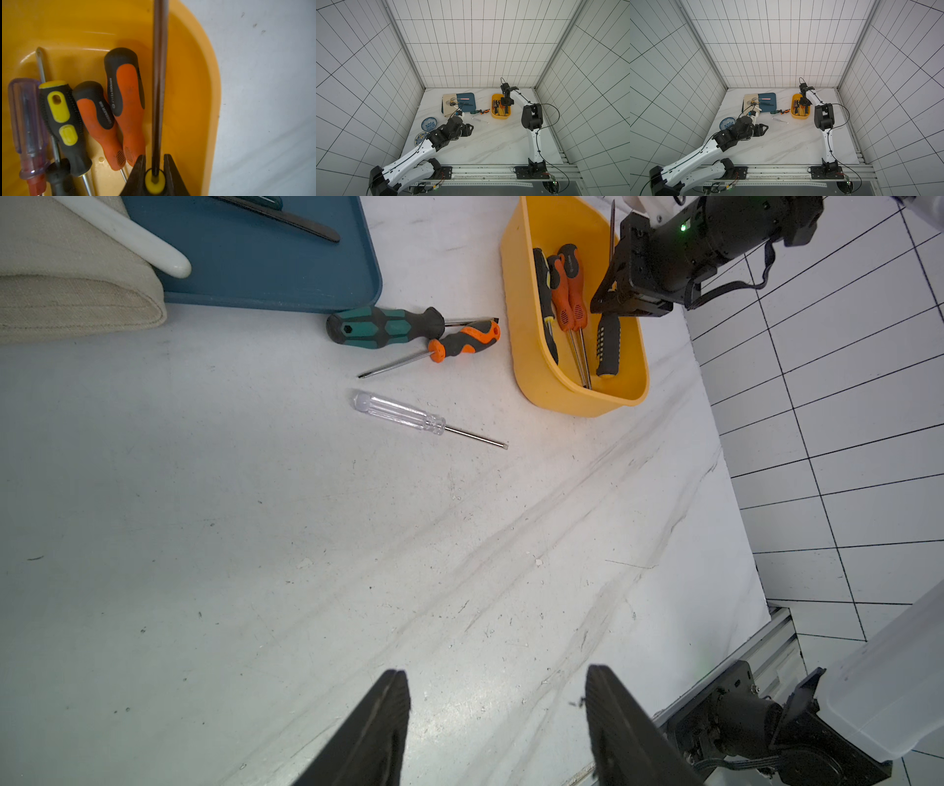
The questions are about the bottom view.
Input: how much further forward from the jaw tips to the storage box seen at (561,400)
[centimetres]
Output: Approximately 28.4 cm.
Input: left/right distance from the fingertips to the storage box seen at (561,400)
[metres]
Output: Right: 0.077 m.
